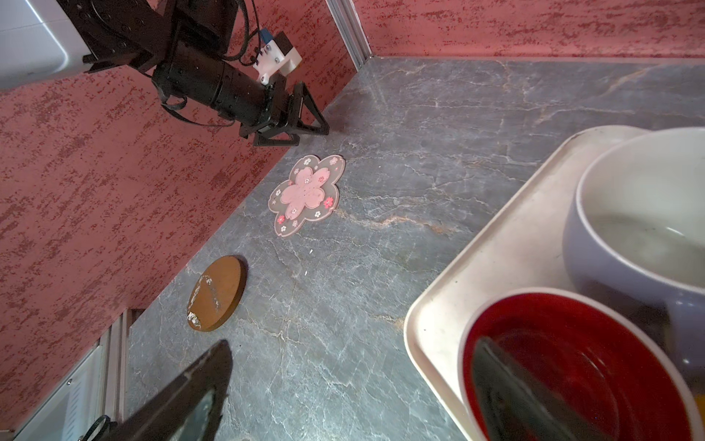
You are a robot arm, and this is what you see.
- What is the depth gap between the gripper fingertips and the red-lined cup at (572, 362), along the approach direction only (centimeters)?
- Around 4.0 cm to go.
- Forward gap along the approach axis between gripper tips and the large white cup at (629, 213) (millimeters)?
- About 100 mm, forward only.
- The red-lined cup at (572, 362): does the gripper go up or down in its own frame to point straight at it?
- It's down in the gripper's frame.
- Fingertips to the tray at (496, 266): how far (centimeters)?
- I'd put it at 18.5 cm.
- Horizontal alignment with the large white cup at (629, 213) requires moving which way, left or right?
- I'd say right.
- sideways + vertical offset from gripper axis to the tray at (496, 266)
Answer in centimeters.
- Move 13.5 cm to the right and 5.2 cm down.
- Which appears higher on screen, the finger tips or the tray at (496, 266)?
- The tray at (496, 266) is higher in the frame.
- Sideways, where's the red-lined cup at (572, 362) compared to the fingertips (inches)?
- Should be 5.8 in to the right.
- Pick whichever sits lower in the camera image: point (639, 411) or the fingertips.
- In the camera image, point (639, 411) appears lower than the fingertips.
